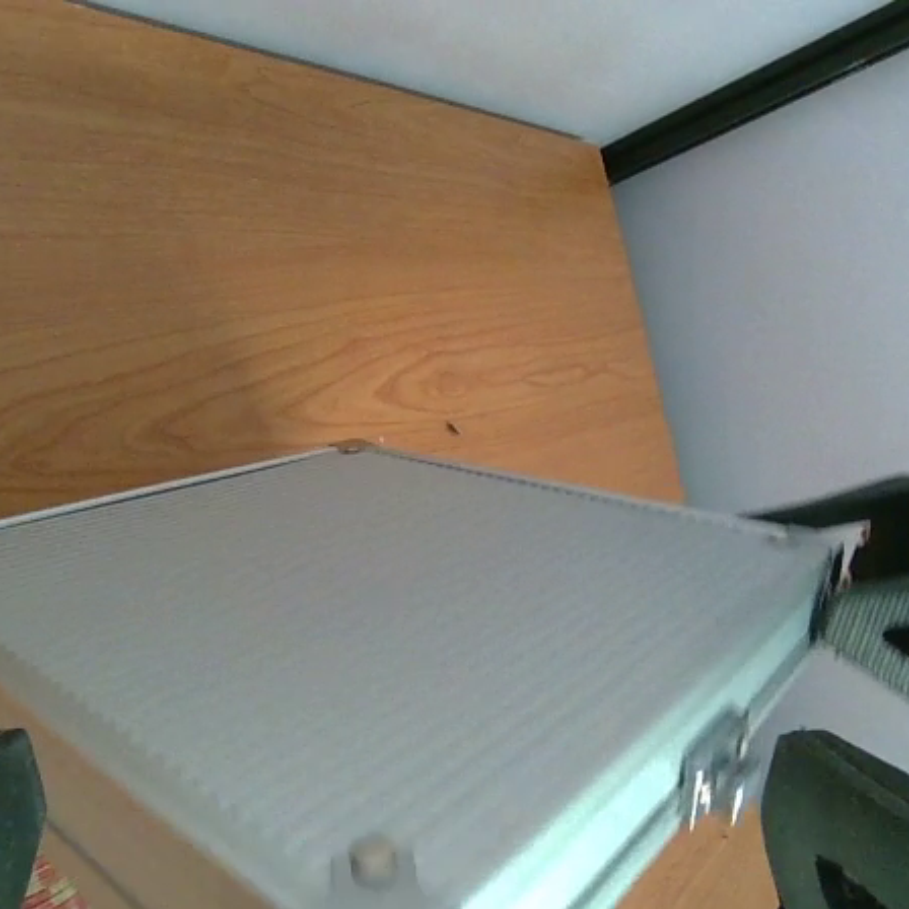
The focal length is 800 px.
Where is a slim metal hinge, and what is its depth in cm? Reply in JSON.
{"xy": [717, 776], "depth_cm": 16.0}
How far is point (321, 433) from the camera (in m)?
0.412
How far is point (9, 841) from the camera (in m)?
0.088
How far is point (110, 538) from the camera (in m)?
0.235
